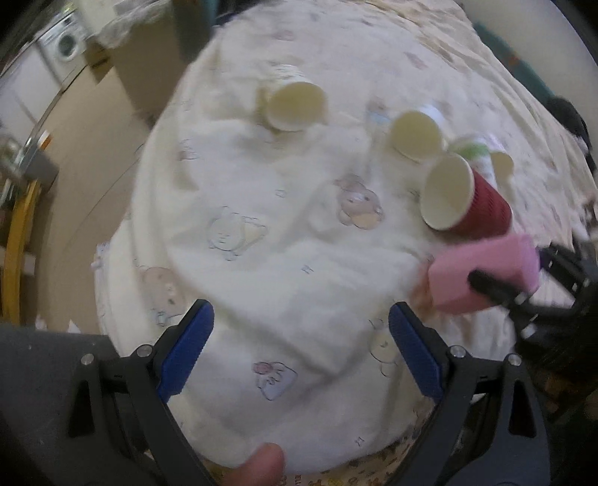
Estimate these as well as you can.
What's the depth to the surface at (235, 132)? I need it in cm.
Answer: 22.2 cm
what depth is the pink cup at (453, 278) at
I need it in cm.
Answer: 15.6 cm
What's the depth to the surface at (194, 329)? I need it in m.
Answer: 0.092 m
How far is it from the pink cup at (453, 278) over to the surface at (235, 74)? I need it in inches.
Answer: 12.7 in
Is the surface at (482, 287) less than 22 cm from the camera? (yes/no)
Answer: yes
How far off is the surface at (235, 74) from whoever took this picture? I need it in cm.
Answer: 22.5 cm
